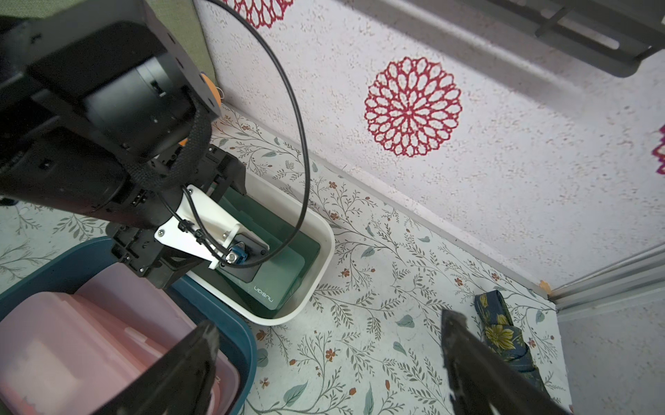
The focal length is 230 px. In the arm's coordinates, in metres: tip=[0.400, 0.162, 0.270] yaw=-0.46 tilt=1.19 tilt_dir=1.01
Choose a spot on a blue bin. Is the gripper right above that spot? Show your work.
Blue bin: at (77, 265)
Spot straight below the gripper: (281, 389)
Error right in the picture ≈ -0.251 m
Error up in the picture ≈ 0.098 m
Picture right, in the arm's axes = (cos(yaw), sin(yaw)) = (cos(-0.46), sin(-0.46)) = (0.896, -0.444)
Picture up, in the arm's axes = (-sin(yaw), cos(yaw)) = (0.444, 0.896)
Move = error right × picture right + error up × picture up = -0.251 × (0.896, -0.444) + 0.098 × (0.444, 0.896) = (-0.181, 0.199) m
Goal = tip + move = (0.400, 0.162) + (-0.181, 0.199) = (0.219, 0.361) m
Distance to move = √((-0.181)² + 0.199²) = 0.269 m
Lined up (within 0.02 m)? 0.269 ≥ 0.02, so no
